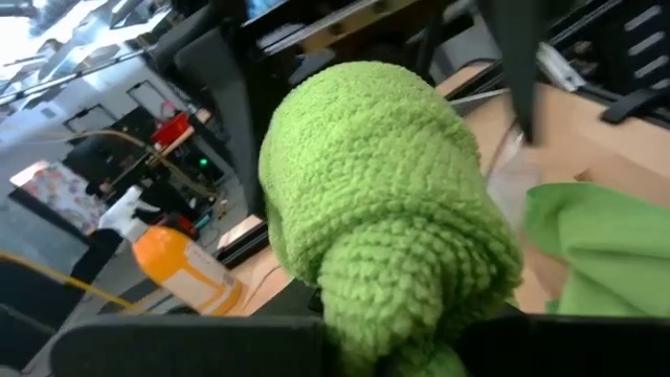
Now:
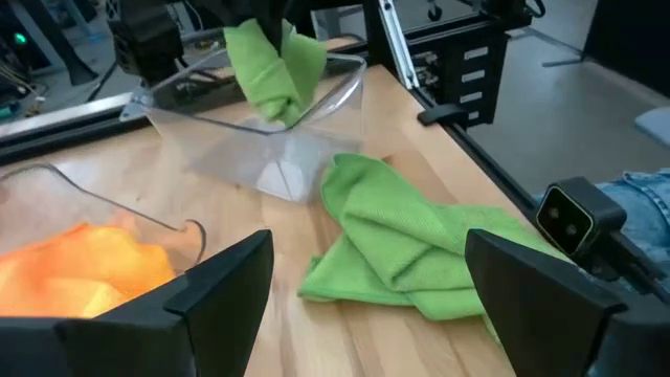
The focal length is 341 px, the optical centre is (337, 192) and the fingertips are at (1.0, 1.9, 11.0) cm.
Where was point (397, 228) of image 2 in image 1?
[645, 254]
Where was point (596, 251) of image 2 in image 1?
out of view
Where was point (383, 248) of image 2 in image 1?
[640, 282]
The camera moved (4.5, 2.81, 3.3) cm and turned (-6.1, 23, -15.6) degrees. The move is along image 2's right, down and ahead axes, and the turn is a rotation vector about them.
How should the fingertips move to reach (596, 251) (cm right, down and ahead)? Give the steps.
In image 1: out of view, so can't triangulate
Estimated depth ≈ 23.8 cm
Right of the camera ≈ 18.4 cm
Down from the camera ≈ 4.2 cm
Offset = (right, down, depth) − fingertips = (18.4, 4.2, 23.8) − (1.0, 1.9, 11.0) = (17.4, 2.3, 12.8) cm
Between the fingers? no
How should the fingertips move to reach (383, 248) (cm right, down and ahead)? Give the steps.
In image 1: (640, 282)
Lens distortion: small
With the camera's turn undone = (640, 282) rotated by (6.1, -23, 15.6) degrees = (428, 275)
Disparity in x = 428 − 383 = 45 px
Pixels from centre = 428 − 337 = 91 px
Depth = (focal length × move right − pixels from centre × move ahead) / disparity = (341 × 4.5 − 91 × 3.3) / 45 = (1534.5 − 300.3) / 45 = 1234.2 / 45 = 27.4 cm
Right of the camera = (x − centre x) × depth / focal length = (383 − 337) × 27.4 / 341 = 3.7 cm
Down from the camera = (y − centre y) × depth / focal length = (248 − 192) × 27.4 / 341 = 4.5 cm
Offset = (right, down, depth) − fingertips = (3.7, 4.5, 27.4) − (1.0, 1.9, 11.0) = (2.7, 2.6, 16.4) cm
Between the fingers? no
